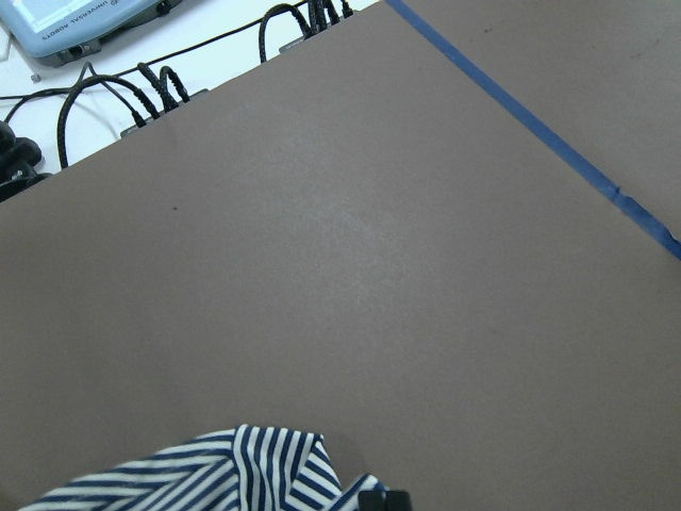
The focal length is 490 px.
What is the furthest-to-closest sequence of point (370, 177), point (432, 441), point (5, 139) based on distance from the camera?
point (5, 139)
point (370, 177)
point (432, 441)

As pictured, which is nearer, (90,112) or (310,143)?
(310,143)

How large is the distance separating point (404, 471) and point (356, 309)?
0.269 feet

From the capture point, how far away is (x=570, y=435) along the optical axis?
0.221 meters

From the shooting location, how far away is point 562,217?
27.4 centimetres

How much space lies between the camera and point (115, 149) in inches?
13.28

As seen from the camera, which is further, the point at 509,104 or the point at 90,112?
the point at 90,112

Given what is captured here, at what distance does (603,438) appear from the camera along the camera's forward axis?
219mm

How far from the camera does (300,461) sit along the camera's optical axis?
227 millimetres

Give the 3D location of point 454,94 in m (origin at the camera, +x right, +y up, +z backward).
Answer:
(0.075, 0.106, -0.326)

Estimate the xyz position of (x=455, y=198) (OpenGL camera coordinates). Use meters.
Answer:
(0.067, 0.032, -0.288)

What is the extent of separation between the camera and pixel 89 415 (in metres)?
0.251

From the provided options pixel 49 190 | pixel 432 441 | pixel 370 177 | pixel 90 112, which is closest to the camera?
pixel 432 441

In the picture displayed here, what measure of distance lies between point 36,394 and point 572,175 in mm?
320

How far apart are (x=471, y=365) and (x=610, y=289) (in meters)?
0.083

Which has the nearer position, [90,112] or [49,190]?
[49,190]

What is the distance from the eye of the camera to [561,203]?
0.278 meters

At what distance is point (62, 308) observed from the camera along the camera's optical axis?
0.927ft

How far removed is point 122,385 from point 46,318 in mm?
67

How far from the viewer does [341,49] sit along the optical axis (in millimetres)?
359

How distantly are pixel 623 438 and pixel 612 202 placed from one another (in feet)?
0.416

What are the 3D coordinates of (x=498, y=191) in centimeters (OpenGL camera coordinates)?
(9.1, 3.7, -28.7)

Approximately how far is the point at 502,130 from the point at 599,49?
97 millimetres
